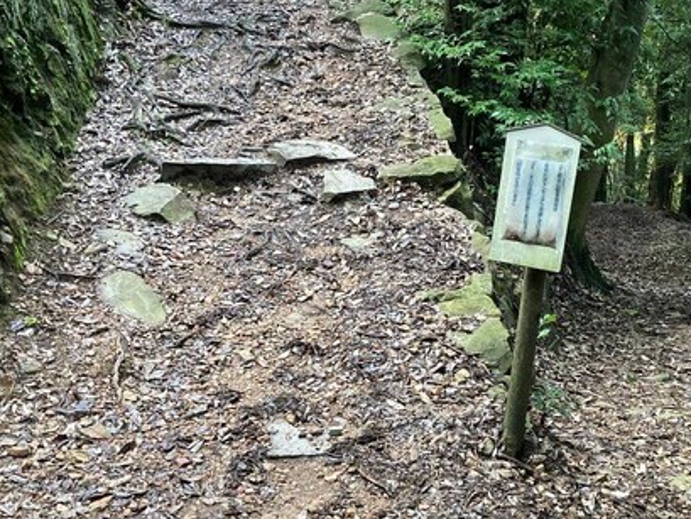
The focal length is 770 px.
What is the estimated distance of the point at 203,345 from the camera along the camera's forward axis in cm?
509

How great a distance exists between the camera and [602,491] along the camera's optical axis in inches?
159

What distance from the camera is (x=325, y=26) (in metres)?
9.62

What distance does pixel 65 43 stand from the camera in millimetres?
7337

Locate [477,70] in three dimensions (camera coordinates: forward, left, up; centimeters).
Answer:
(739, -128, 181)

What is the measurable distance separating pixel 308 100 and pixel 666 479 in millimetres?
5450

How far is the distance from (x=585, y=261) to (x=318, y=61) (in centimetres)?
379

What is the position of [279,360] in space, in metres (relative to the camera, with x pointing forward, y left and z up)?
(4.91, 0.40, -0.64)

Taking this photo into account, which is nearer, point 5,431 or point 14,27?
point 5,431

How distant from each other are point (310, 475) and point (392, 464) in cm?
43

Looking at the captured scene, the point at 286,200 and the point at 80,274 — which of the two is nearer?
the point at 80,274

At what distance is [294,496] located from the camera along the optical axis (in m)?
3.89

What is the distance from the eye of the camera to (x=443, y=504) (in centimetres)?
374

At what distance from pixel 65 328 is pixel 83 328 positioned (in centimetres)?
10

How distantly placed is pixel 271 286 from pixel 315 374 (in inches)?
43.0

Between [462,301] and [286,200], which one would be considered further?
[286,200]

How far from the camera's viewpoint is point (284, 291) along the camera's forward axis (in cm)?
559

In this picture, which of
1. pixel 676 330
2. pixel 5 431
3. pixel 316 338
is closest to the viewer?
pixel 5 431

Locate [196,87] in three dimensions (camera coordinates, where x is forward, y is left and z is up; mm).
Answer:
(8402, 1484, 1762)

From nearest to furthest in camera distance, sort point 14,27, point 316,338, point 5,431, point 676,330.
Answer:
point 5,431
point 316,338
point 14,27
point 676,330

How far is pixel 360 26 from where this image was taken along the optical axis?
31.0 ft

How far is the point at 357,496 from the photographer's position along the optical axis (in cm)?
383

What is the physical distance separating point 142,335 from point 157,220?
146 cm
